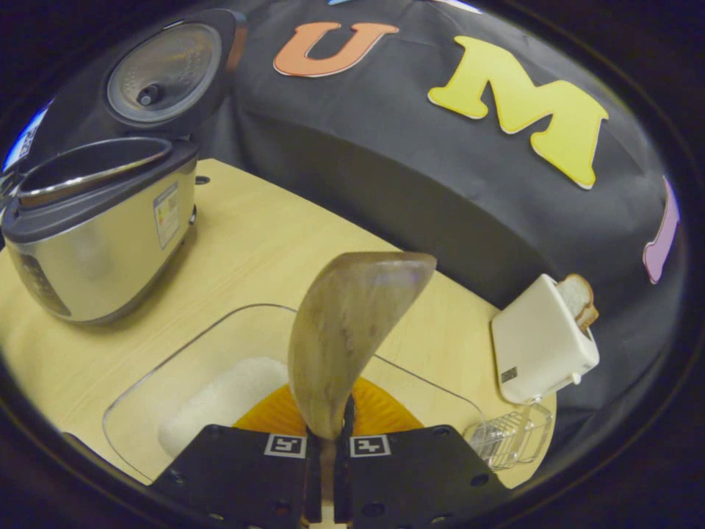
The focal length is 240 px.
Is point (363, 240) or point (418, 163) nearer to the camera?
point (418, 163)

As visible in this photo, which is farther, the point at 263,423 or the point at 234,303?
the point at 234,303

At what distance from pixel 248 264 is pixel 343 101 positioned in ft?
1.361

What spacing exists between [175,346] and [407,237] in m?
0.468

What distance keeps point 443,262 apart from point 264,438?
1.629 ft

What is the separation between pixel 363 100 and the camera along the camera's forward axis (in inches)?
14.52

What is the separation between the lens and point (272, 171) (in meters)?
0.553

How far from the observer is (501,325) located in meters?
0.376

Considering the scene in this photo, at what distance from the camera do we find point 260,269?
1.001 feet

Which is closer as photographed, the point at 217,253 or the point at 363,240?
the point at 217,253

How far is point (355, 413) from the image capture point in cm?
8.5

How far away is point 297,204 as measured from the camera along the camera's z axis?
50.1 centimetres

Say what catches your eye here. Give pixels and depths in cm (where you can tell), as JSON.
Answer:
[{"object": "white toaster", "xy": [542, 342]}, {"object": "clear holder", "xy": [509, 437]}, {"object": "clear tray", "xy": [169, 382]}, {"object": "cooker", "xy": [95, 236]}, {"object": "wooden spoon", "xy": [348, 335], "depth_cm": 6.7}]

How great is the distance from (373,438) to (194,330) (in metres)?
0.218

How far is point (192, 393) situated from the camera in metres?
0.145

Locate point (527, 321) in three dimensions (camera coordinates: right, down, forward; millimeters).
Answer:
(305, 106, 311)

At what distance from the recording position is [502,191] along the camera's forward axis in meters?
0.352

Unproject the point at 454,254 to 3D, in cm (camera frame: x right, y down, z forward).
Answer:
(21.6, -2.5, 46.7)
